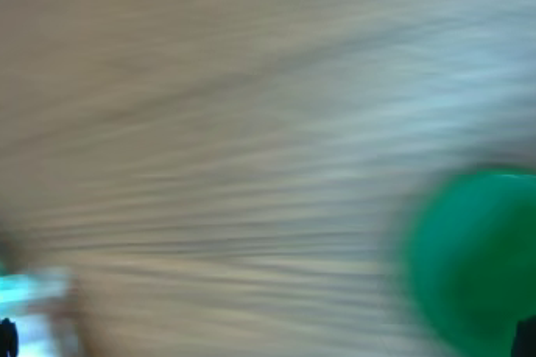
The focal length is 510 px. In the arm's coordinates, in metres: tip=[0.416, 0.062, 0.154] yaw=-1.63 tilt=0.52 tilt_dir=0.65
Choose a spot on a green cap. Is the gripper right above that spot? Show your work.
Green cap: pixel (507, 250)
Where the gripper would land: (387, 214)
Error right in the picture ≈ 0.053 m
Error up in the picture ≈ -0.011 m
Picture right, in the arm's axes = (cos(yaw), sin(yaw)) = (cos(-1.63), sin(-1.63)) = (-0.059, -0.998)
Picture up, in the arm's axes = (-sin(yaw), cos(yaw)) = (0.998, -0.059)
Move = error right * picture right + error up * picture up = 0.053 * (-0.059, -0.998) + (-0.011) * (0.998, -0.059) = (-0.014, -0.052) m
Target = tip + move = (0.416, 0.062) + (-0.014, -0.052) = (0.402, 0.010) m
Distance to move = sqrt((-0.014)^2 + (-0.052)^2) = 0.054 m
Lined up (within 0.02 m)? 0.054 >= 0.02, so no
